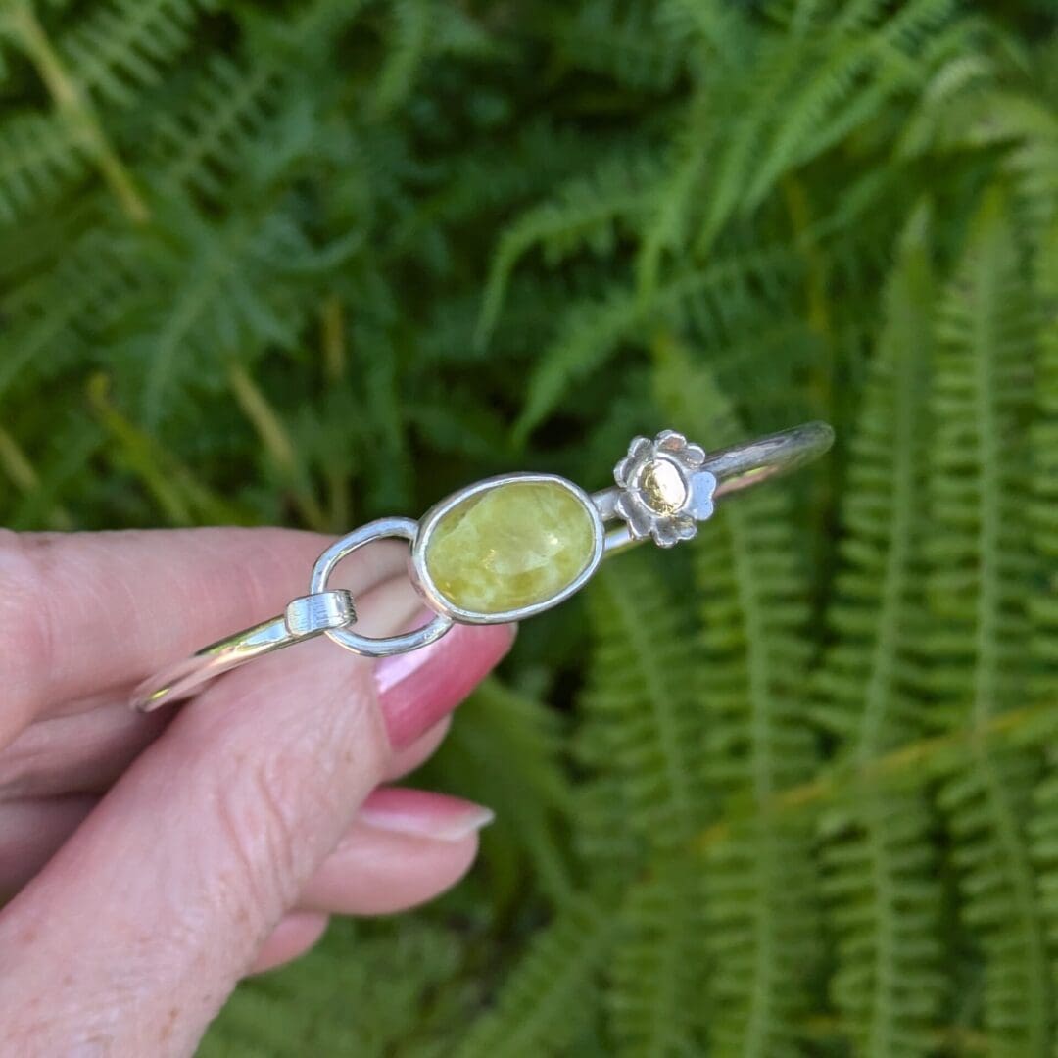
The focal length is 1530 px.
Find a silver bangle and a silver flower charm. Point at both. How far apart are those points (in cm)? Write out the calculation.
Silver bangle: at (540, 539), depth: about 12.6 cm
Silver flower charm: at (663, 488), depth: about 12.9 cm
Offset in the image plane: about 1.1 cm
Depth offset = 12.9 - 12.6 = 0.3 cm
Straight-line distance = sqrt(offset in the image plane^2 + depth offset^2) = sqrt(1.1^2 + 0.3^2) = 1.1 cm
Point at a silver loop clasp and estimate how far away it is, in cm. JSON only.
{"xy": [355, 637], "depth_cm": 12.6}
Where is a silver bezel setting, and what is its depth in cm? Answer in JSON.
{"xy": [460, 499], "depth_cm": 12.6}
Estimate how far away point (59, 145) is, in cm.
18.5
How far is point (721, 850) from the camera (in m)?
0.177
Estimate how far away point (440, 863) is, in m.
0.168
